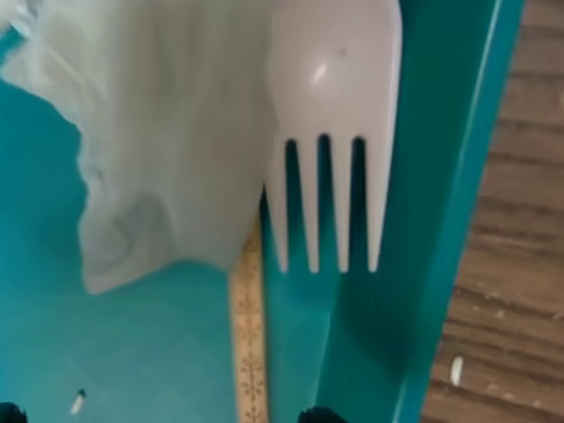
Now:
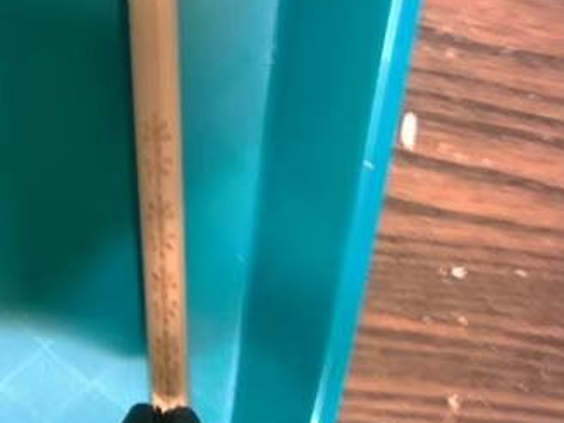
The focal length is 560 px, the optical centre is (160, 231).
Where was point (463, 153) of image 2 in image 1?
[513, 394]
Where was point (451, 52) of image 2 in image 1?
[501, 313]
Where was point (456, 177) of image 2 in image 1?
[506, 413]
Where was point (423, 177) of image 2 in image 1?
[472, 409]
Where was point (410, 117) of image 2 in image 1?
[458, 360]
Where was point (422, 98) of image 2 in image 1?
[471, 346]
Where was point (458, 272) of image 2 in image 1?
out of view
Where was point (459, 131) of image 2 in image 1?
[509, 376]
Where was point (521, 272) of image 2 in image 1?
out of view
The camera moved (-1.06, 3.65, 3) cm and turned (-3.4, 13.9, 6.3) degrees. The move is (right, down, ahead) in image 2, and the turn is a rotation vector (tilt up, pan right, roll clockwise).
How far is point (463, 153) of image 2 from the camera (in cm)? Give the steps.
Same point in image 1: (513, 394)
Lens distortion: small
Corrected for the turn = (513, 394) rotated by (3.4, -13.9, -6.3) degrees = (354, 315)
Parallax in y = 315 - 153 = 162 px
Pixels from centre = 315 - 231 = 84 px
Depth = (focal length * move down - pixels from centre * move ahead) / parallax = (560 * 3.65 - 84 * 3) / 162 = (2044 - 252) / 162 = 1792 / 162 = 11.1 cm
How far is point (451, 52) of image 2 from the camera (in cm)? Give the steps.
Same point in image 1: (501, 313)
Lens distortion: small
Corrected for the turn = (501, 313) rotated by (3.4, -13.9, -6.3) degrees = (339, 246)
Parallax in y = 246 - 52 = 194 px
Pixels from centre = 246 - 231 = 15 px
Depth = (focal length * move down - pixels from centre * move ahead) / parallax = (560 * 3.65 - 15 * 3) / 194 = (2044 - 45) / 194 = 1999 / 194 = 10.3 cm
